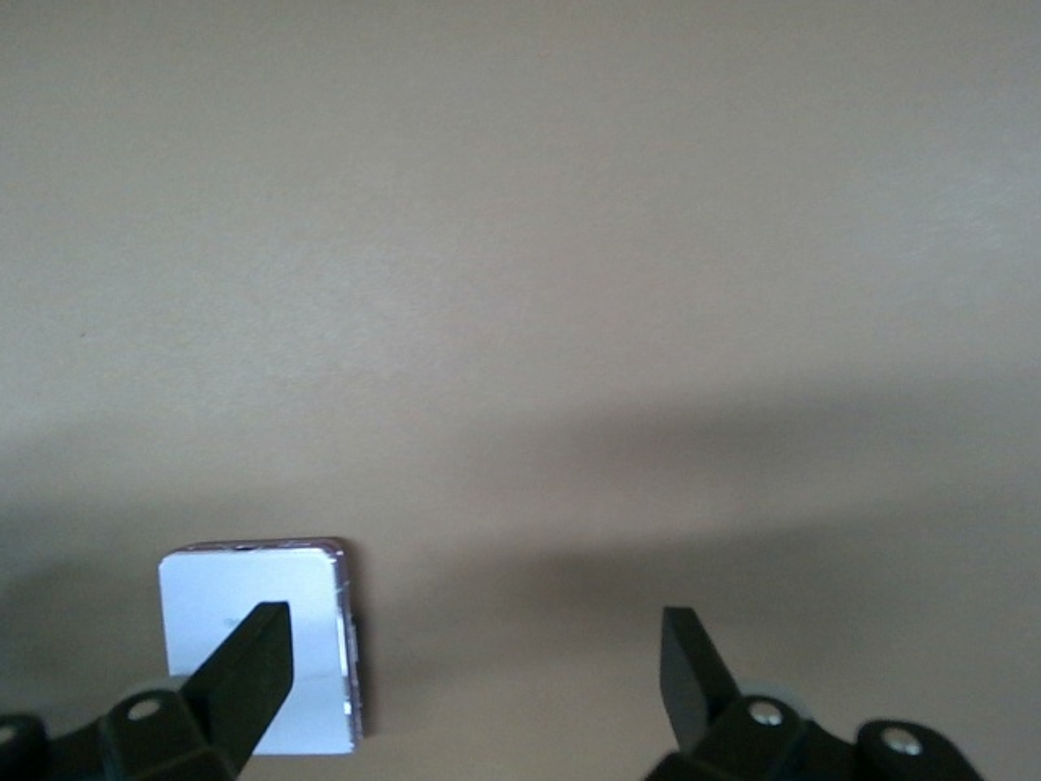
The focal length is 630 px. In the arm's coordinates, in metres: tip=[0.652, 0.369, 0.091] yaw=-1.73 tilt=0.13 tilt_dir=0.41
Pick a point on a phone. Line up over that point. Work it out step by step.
Phone: at (212, 581)
Where the gripper would land: (512, 536)
Offset right in the image ≈ -0.118 m
Offset up in the image ≈ -0.015 m
Image right, in the arm's axes = (cos(yaw), sin(yaw)) = (cos(-1.73), sin(-1.73)) = (-0.159, -0.987)
Image up, in the arm's axes = (-sin(yaw), cos(yaw)) = (0.987, -0.159)
Move = offset right · image right + offset up · image up = -0.118 · (-0.159, -0.987) + (-0.015) · (0.987, -0.159) = (0.004, 0.119) m
Target = tip + move = (0.652, 0.369) + (0.004, 0.119) = (0.656, 0.488) m
Length of the move = √(0.004² + 0.119²) = 0.119 m
Lined up already (within 0.02 m)? 0.119 ≥ 0.02, so no
